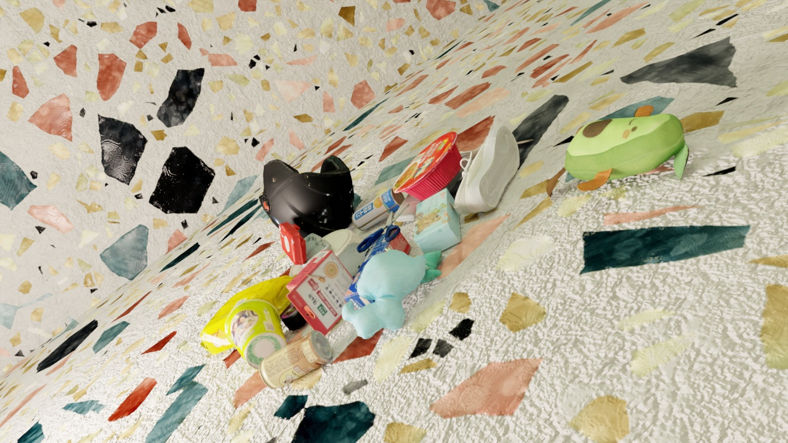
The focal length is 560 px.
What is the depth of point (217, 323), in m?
1.235
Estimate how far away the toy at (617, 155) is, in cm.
89.6
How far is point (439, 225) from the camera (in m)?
1.087
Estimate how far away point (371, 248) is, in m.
1.042
